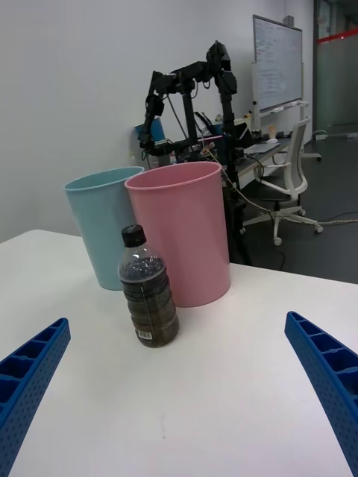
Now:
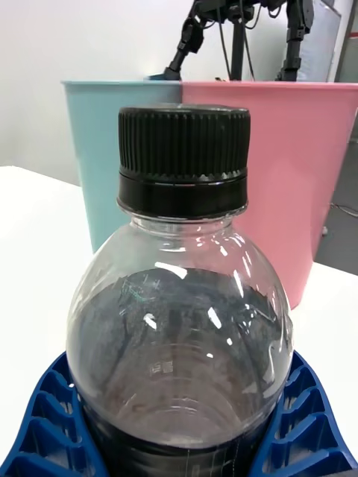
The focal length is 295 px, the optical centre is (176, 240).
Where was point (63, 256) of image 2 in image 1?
[79, 287]
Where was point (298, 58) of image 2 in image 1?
[231, 113]
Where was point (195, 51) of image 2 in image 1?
[160, 115]
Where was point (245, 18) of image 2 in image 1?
[189, 90]
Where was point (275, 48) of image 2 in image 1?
[245, 72]
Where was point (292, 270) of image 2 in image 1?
[206, 272]
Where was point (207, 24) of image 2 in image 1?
[164, 96]
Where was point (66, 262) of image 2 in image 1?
[81, 291]
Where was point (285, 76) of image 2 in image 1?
[224, 125]
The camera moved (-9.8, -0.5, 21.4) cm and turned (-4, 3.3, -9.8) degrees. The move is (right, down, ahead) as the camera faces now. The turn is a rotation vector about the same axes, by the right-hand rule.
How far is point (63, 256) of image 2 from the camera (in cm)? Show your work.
Match in image 1: (79, 287)
Lens distortion: small
With the camera's turn undone = (79, 287) rotated by (4, -3.3, 9.8) degrees = (56, 248)
Disparity in y = 248 - 256 = -8 px, too small to triangulate
Estimated depth: about 41.6 cm
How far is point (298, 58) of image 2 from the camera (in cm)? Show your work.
Match in image 1: (231, 113)
Lens distortion: too large to triangulate
Estimated depth: about 69.7 cm
